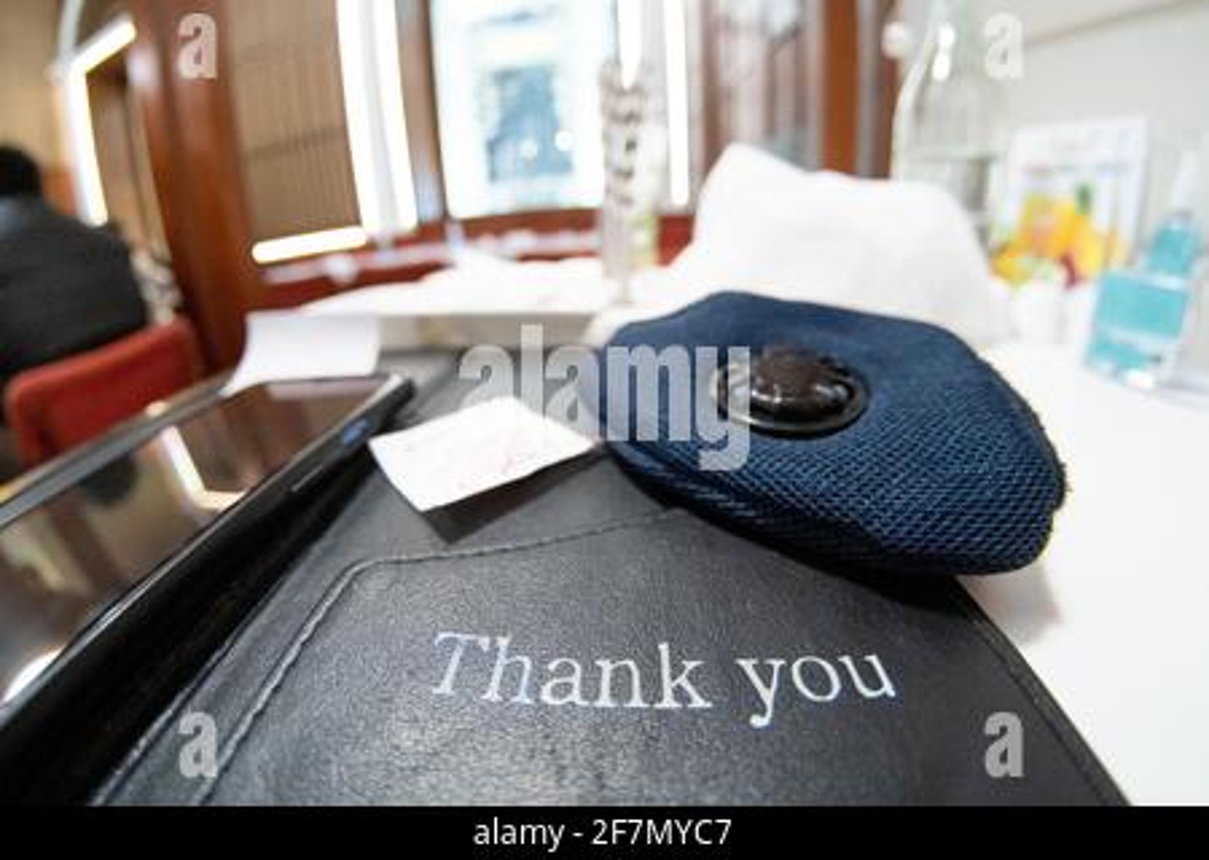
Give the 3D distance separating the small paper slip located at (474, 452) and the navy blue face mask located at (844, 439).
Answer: around 9.1 centimeters
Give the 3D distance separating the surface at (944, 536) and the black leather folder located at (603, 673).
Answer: around 6.3 centimeters
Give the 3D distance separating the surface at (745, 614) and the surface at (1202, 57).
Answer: around 28.8 centimeters
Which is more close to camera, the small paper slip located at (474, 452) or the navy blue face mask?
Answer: the navy blue face mask
